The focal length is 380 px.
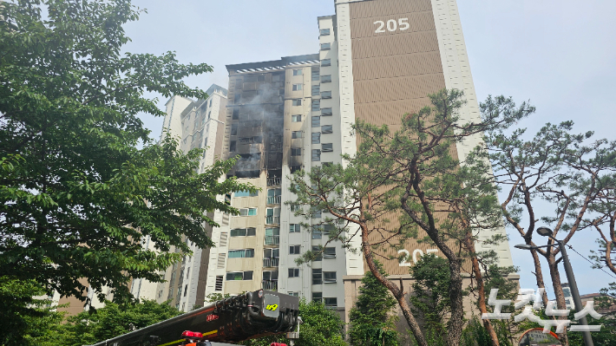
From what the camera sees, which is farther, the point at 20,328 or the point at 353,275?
the point at 353,275

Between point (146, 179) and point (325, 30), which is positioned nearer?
point (146, 179)

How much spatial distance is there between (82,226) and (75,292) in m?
2.39

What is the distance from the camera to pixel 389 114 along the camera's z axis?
34.7 m

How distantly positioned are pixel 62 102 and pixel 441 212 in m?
25.5

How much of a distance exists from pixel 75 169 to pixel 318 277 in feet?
99.2

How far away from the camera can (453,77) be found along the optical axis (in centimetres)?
3522

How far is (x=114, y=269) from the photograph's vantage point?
1035cm

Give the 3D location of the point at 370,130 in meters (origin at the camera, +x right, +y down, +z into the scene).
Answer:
(2.75, -1.88, 16.97)

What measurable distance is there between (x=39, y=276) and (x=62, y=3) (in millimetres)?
7703

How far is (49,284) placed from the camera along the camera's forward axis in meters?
10.7

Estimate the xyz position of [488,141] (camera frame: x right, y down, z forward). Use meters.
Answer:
(8.52, -1.48, 18.14)

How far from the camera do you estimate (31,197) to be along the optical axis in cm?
820

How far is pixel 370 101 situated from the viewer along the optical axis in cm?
3562

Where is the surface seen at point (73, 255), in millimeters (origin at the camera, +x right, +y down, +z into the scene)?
(-5767, 2025, 9422)

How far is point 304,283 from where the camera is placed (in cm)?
3691

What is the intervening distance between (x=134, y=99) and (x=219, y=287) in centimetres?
2967

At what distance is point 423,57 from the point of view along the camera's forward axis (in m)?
36.6

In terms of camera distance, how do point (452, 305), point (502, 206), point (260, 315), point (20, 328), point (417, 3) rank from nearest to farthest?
point (260, 315), point (20, 328), point (452, 305), point (502, 206), point (417, 3)

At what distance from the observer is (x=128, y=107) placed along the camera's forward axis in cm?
1202

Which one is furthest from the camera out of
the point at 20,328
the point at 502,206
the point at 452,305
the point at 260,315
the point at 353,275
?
the point at 353,275

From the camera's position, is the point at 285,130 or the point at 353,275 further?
the point at 285,130

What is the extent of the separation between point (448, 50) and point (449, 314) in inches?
954
